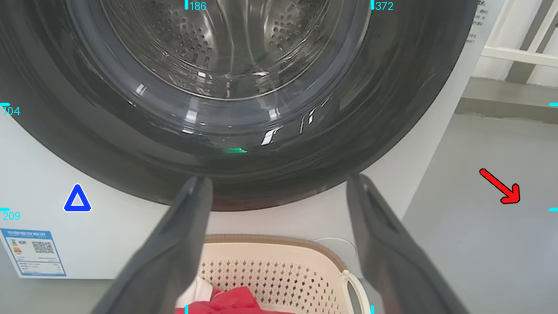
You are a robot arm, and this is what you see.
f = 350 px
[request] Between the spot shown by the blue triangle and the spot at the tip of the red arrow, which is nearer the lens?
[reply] The spot shown by the blue triangle
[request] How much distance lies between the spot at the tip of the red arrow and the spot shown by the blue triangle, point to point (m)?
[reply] Around 0.993 metres
